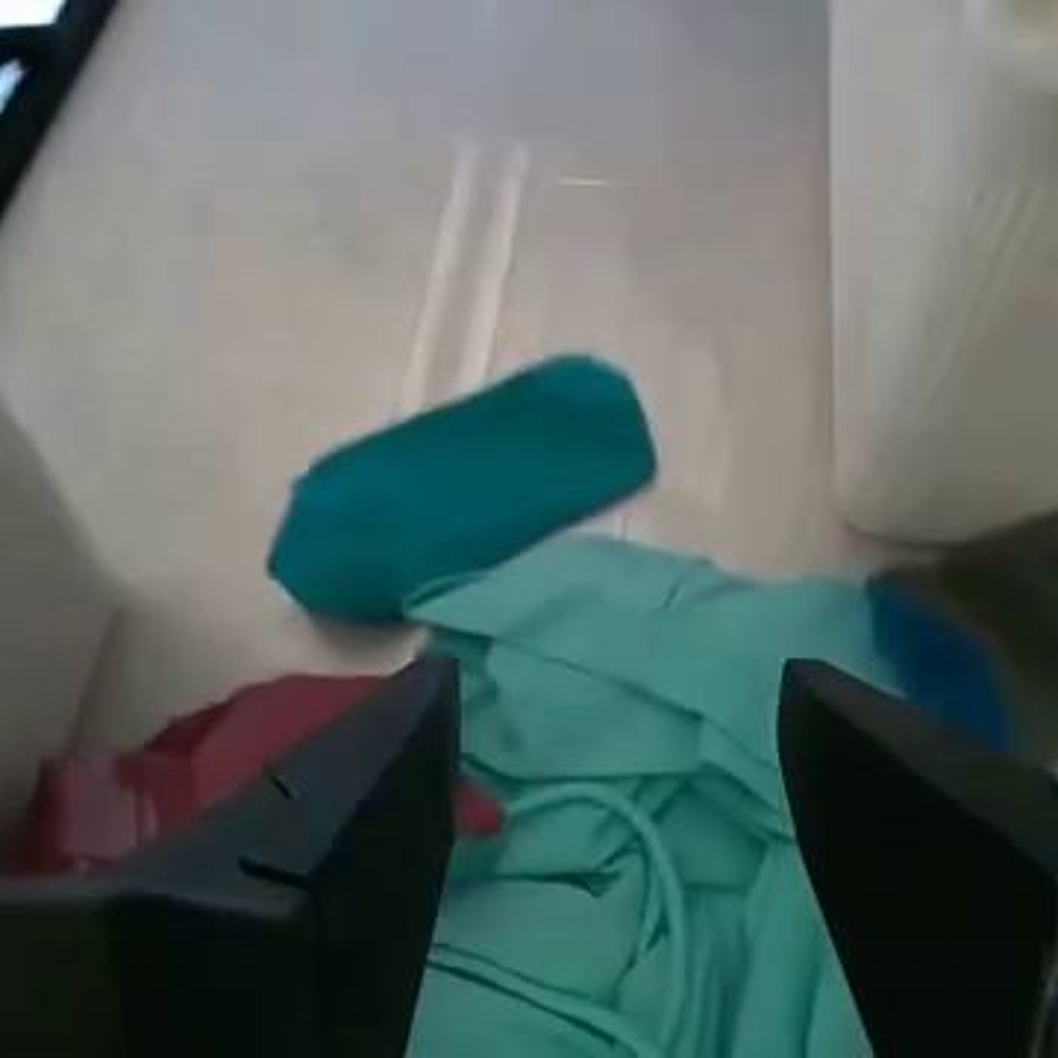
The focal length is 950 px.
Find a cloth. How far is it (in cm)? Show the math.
Position in the image: (448, 489)
Opposite edges: (281, 580), (634, 391)
Size in pixels = √((634 − 281)² + (580 − 391)²) = 400 px
True size ≈ 16.6 cm
Distance = focal length × true size ÷ size in pixels = 950 × 16.6 ÷ 400 = 39.4 cm
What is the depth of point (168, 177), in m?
0.501
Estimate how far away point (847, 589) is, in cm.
33.8
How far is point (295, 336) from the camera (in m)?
0.444
